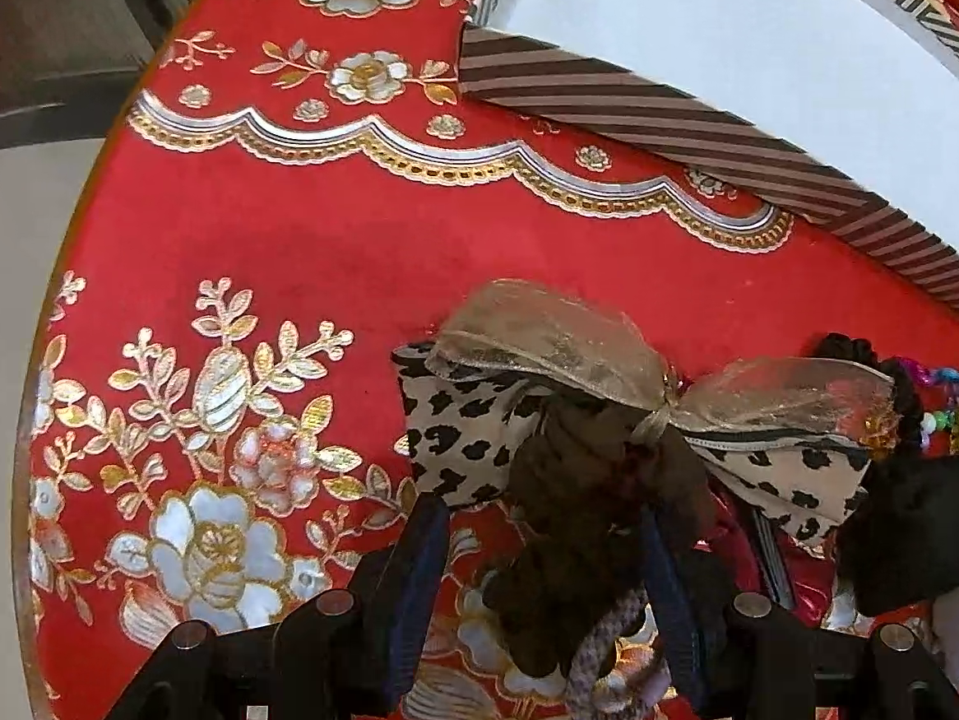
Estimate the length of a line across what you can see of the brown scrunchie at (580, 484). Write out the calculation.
True size ≈ 4.6 cm
Edge pixels: (511, 466), (636, 587)
Size in pixels = sqrt((636 - 511)^2 + (587 - 466)^2) = 174 px
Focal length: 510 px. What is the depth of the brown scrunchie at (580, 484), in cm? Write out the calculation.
Depth = focal length * true size / size in pixels = 510 * 4.6 / 174 = 13.5 cm
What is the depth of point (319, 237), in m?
0.144
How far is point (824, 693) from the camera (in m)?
0.063
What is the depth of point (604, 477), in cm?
12.5
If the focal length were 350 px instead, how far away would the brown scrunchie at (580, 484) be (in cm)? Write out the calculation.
Depth = focal length * true size / size in pixels = 350 * 4.6 / 174 = 9.3 cm
